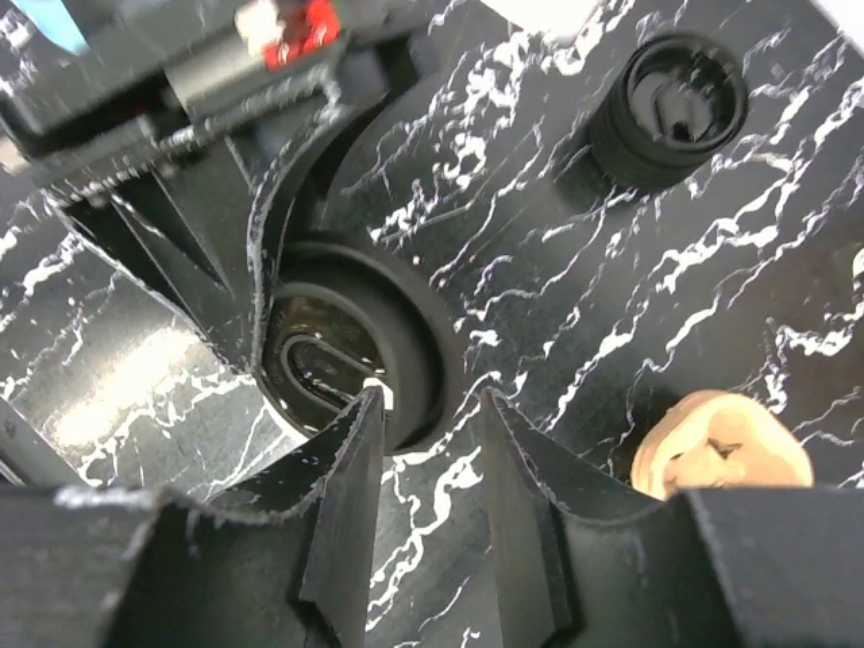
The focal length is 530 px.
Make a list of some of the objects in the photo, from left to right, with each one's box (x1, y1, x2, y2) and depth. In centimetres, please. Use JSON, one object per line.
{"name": "black ribbed cylinder", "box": [587, 34, 748, 192], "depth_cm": 37.3}
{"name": "beige round object", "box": [630, 390, 813, 500], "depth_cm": 39.2}

